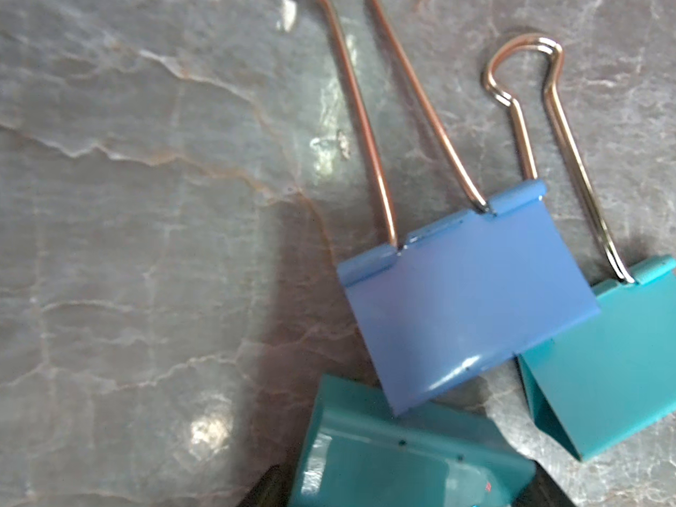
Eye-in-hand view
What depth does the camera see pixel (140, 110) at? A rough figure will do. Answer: Roughly 91 millimetres from the viewpoint.
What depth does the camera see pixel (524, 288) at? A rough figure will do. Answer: Roughly 74 millimetres from the viewpoint.
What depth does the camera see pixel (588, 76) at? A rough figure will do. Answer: Roughly 89 millimetres from the viewpoint.
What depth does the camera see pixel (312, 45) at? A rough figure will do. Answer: Roughly 89 millimetres from the viewpoint.
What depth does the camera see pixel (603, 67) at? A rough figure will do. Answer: Roughly 89 millimetres from the viewpoint.
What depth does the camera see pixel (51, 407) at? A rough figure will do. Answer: Roughly 97 millimetres from the viewpoint.
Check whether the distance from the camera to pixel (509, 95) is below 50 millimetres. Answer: No
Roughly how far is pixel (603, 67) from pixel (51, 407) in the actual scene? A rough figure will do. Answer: Around 161 millimetres, point to point.
